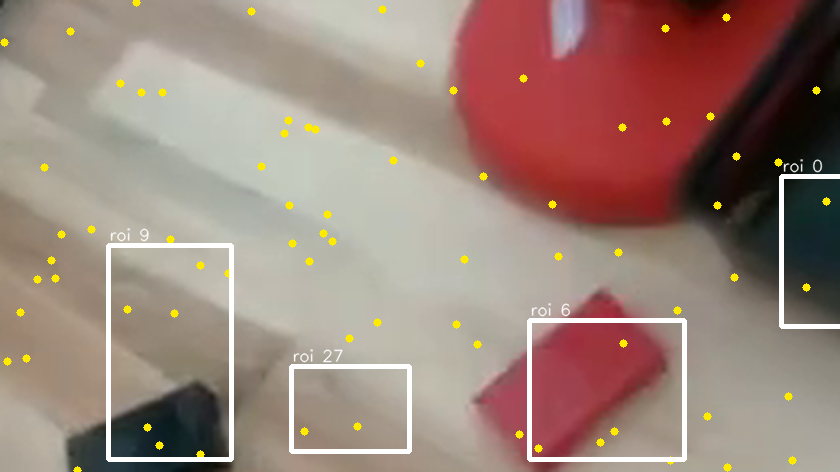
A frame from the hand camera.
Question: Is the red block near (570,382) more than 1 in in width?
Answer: yep

